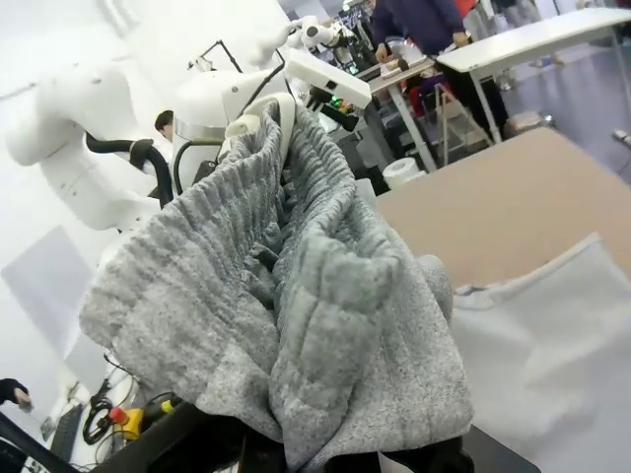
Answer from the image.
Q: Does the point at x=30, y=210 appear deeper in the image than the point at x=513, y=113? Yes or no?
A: no
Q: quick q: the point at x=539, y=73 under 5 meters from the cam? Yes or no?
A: yes
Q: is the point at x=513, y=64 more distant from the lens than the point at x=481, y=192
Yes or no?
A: yes
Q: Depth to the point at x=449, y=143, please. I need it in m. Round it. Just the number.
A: 2.4
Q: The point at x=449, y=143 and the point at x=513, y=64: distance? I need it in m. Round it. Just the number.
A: 1.1
